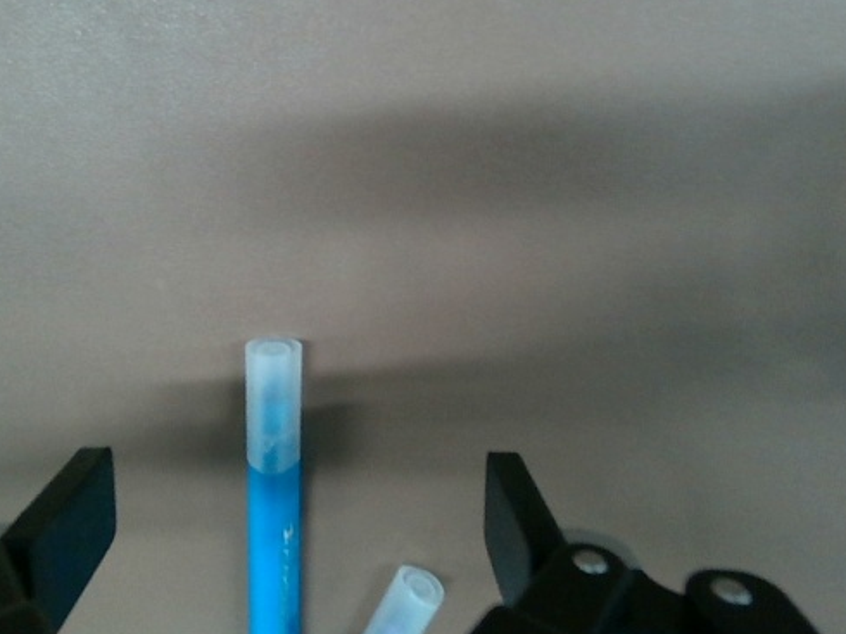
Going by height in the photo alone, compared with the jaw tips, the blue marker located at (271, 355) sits higher.
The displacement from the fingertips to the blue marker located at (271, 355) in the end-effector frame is 1.1 cm left, 2.2 cm up and 2.5 cm forward.
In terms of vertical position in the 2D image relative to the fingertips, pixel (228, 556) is further down.
